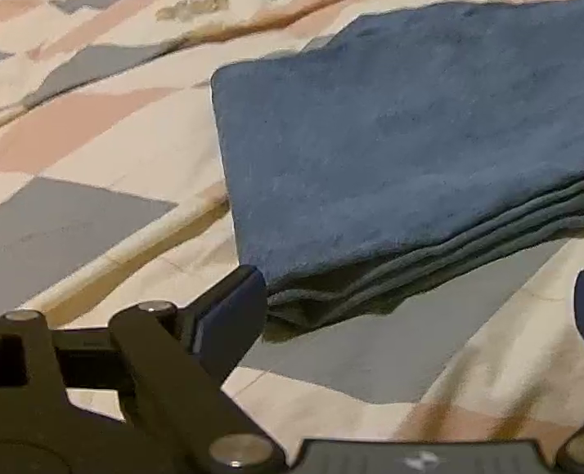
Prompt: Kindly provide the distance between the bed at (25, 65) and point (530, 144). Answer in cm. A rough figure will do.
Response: ~56 centimetres

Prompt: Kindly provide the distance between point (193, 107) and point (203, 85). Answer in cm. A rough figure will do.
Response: ~4 centimetres

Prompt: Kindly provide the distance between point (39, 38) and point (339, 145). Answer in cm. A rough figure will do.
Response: ~52 centimetres

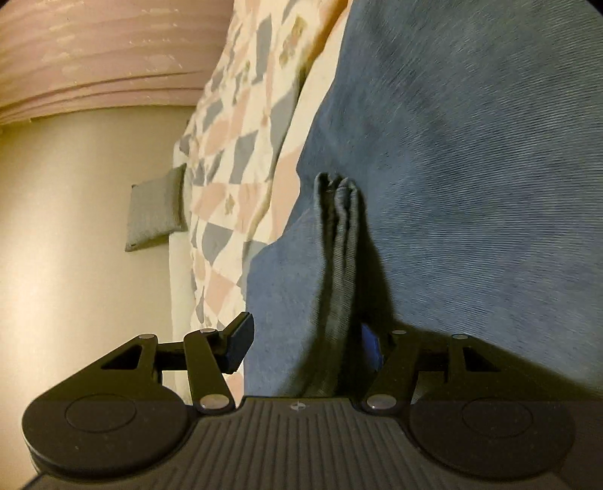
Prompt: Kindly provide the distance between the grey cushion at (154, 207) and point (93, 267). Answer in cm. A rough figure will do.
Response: ~53 centimetres

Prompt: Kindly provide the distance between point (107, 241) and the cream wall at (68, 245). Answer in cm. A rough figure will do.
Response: ~29 centimetres

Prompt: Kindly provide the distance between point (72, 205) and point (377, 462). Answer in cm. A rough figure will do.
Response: ~200 centimetres

